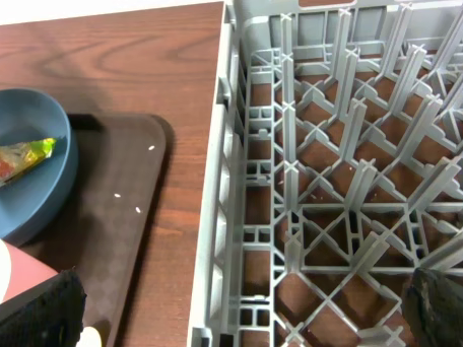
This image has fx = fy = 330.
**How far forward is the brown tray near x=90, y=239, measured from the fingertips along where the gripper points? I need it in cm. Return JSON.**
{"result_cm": 19.8}

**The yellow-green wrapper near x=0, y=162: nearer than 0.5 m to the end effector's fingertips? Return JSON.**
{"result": true}

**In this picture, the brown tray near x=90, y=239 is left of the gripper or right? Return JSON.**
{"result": "left"}

